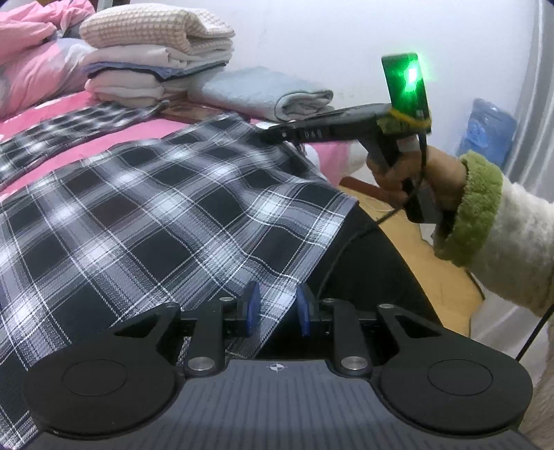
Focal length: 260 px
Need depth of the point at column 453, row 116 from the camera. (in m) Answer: 0.952 meters
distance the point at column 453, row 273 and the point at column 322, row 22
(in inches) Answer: 53.1 inches
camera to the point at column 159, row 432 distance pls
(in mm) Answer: 35 millimeters
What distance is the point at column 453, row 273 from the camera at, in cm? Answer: 100.0 centimeters
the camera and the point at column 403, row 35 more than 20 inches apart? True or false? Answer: true
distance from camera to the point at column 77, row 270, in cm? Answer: 11.1 centimeters
